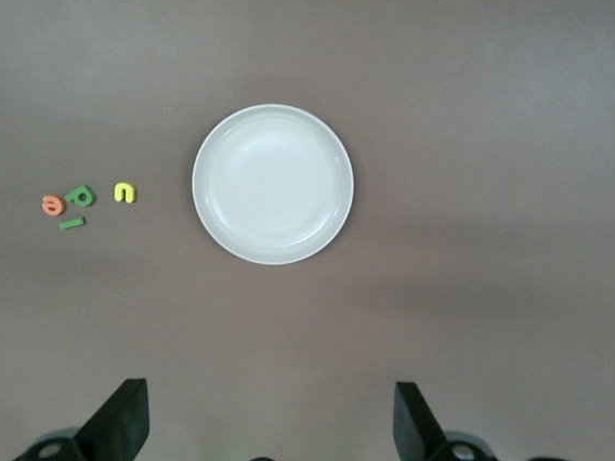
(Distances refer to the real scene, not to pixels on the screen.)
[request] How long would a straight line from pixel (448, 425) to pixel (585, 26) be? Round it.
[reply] 0.56 meters.
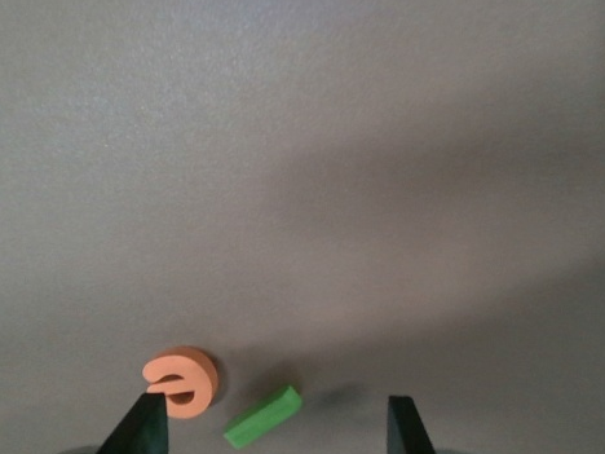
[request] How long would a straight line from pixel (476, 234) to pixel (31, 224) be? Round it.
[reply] 0.16 meters.
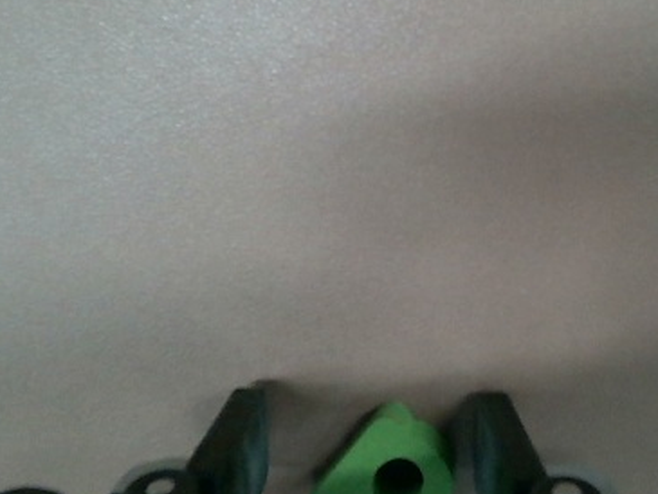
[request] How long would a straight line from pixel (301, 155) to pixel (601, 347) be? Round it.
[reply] 0.08 meters.
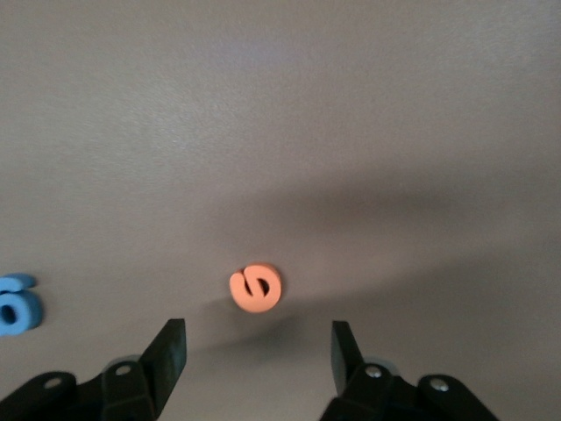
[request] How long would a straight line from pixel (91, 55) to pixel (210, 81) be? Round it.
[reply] 0.06 meters.
